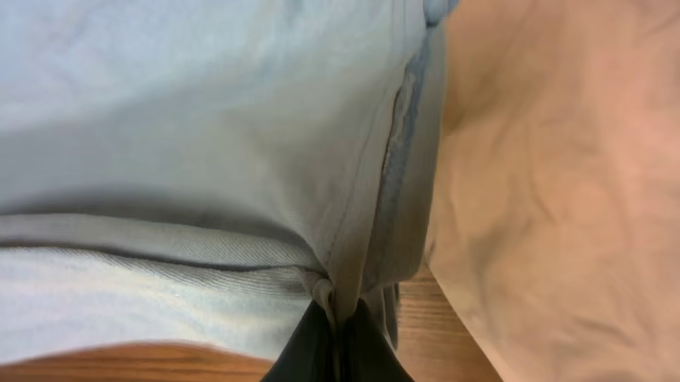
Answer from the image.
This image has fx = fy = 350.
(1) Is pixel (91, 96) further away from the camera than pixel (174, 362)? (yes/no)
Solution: no
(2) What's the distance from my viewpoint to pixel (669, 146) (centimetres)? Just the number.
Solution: 15
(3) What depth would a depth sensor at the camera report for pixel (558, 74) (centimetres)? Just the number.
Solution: 16
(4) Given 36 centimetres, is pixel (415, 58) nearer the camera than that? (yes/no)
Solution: yes
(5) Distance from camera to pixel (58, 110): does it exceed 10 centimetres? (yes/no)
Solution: yes
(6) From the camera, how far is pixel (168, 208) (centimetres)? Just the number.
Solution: 23
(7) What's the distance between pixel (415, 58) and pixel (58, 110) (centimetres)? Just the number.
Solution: 23
